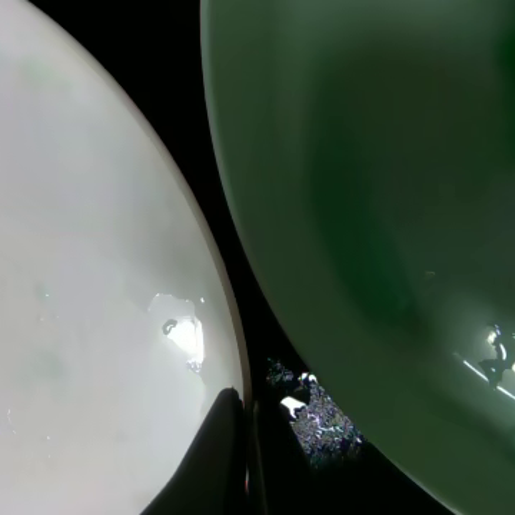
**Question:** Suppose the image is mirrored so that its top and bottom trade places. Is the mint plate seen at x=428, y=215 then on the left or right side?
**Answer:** Right.

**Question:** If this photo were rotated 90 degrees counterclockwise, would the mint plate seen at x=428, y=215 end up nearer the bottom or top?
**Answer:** Top.

